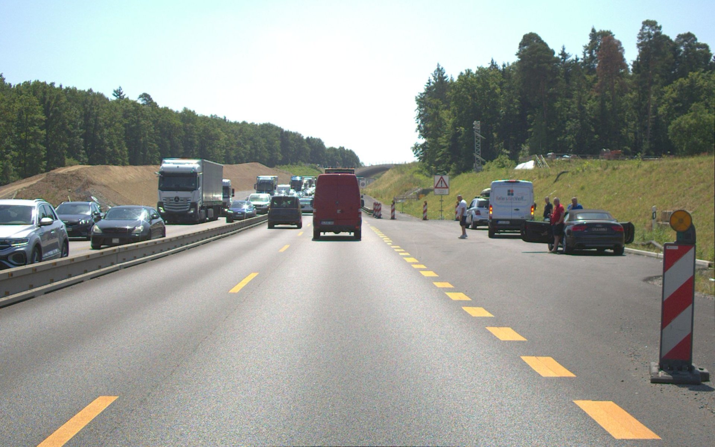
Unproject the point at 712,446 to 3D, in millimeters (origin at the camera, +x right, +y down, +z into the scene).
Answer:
(2302, 1452, 8215)

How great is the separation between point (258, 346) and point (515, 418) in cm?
483

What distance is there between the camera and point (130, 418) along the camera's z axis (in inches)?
356

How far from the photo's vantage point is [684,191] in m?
51.5

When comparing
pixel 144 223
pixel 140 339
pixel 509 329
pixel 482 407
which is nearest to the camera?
pixel 482 407

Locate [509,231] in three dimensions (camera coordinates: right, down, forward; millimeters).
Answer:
(6876, 564, 56843)

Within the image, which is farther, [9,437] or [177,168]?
[177,168]

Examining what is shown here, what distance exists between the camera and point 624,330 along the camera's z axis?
15694 millimetres

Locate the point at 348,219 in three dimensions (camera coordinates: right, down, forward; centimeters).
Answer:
(-25, 3, 5010)

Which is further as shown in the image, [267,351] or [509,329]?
[509,329]

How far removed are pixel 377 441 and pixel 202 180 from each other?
2831 inches

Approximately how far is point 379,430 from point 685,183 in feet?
152

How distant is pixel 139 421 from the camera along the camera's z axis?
8.91m

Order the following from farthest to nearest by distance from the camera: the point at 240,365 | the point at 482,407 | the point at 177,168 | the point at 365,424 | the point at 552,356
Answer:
the point at 177,168, the point at 552,356, the point at 240,365, the point at 482,407, the point at 365,424

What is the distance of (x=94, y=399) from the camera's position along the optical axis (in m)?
10.0

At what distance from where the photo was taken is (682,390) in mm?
10730

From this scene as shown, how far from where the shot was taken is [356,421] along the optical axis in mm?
8948

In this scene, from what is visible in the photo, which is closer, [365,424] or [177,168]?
[365,424]

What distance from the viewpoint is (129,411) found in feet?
30.5

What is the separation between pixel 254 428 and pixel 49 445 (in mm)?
1460

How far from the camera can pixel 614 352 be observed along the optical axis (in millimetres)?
13330

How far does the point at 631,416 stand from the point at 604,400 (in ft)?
2.35

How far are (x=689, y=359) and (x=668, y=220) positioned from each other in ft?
118
